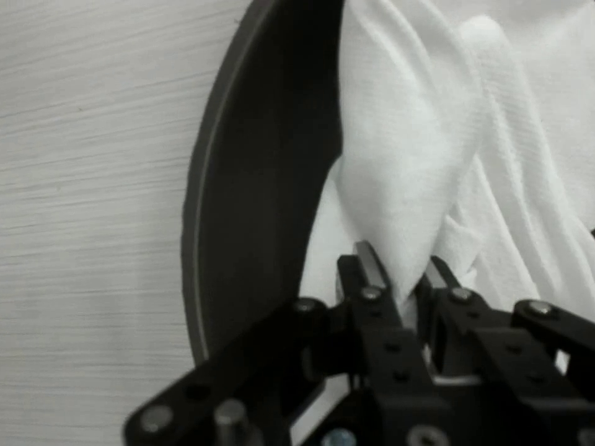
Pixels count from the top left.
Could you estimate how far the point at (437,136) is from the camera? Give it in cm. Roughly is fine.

15 cm

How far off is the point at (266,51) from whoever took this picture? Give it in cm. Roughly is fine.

16 cm

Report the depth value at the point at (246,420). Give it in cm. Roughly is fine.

9 cm

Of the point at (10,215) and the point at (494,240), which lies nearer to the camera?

The point at (494,240)

